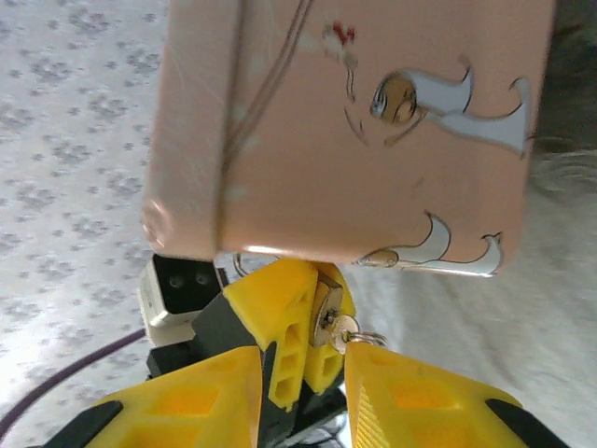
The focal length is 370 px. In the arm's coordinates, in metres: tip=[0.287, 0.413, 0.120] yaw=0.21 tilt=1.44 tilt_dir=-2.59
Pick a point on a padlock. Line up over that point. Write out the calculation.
Padlock: pixel (325, 306)
Spot straight below the gripper: right of the picture
Offset right in the picture ≈ -0.042 m
Offset up in the picture ≈ -0.042 m
Picture right, in the arm's axes = (cos(yaw), sin(yaw)) = (cos(0.21), sin(0.21)) = (0.978, 0.208)
Picture up, in the arm's axes = (-sin(yaw), cos(yaw)) = (-0.208, 0.978)
Move = offset right × picture right + offset up × picture up = -0.042 × (0.978, 0.208) + (-0.042) × (-0.208, 0.978) = (-0.032, -0.050) m
New position = tip + move = (0.287, 0.413) + (-0.032, -0.050) = (0.255, 0.363) m
Distance to move = √((-0.032)² + (-0.050)²) = 0.059 m
Lined up before moving (within 0.02 m)? 0.059 ≥ 0.02, so no
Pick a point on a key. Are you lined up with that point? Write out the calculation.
Key: pixel (345, 329)
Spot straight below the gripper: right of the picture
Offset right in the picture ≈ -0.045 m
Offset up in the picture ≈ -0.069 m
Picture right, in the arm's axes = (cos(yaw), sin(yaw)) = (cos(0.21), sin(0.21)) = (0.978, 0.208)
Picture up, in the arm's axes = (-sin(yaw), cos(yaw)) = (-0.208, 0.978)
Move = offset right × picture right + offset up × picture up = -0.045 × (0.978, 0.208) + (-0.069) × (-0.208, 0.978) = (-0.030, -0.077) m
New position = tip + move = (0.287, 0.413) + (-0.030, -0.077) = (0.257, 0.336) m
Distance to move = √((-0.030)² + (-0.077)²) = 0.083 m
Lined up (within 0.02 m)? 0.083 ≥ 0.02, so no
